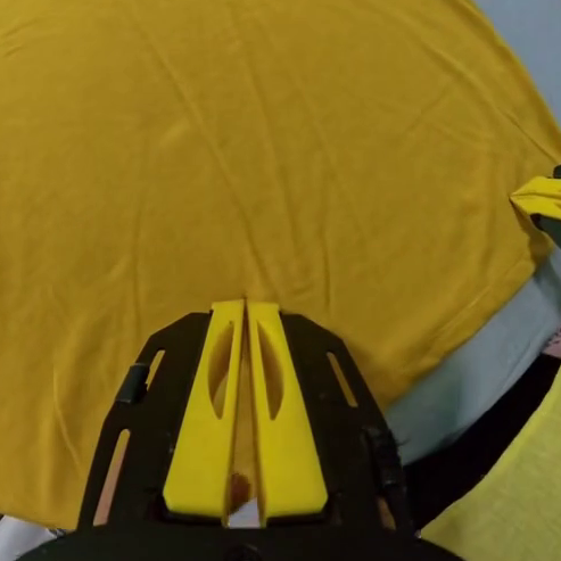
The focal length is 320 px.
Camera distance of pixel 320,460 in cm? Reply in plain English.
It's roughly 6.7 cm from the lens.

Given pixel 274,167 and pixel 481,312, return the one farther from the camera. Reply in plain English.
The more distant is pixel 481,312.

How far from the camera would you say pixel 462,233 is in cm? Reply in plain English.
I'd estimate 25.0 cm.

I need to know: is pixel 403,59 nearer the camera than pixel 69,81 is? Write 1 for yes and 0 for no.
0

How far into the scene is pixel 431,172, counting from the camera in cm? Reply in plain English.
24.0 cm, roughly.

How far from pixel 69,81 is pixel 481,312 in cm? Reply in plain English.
I get 37.4 cm.

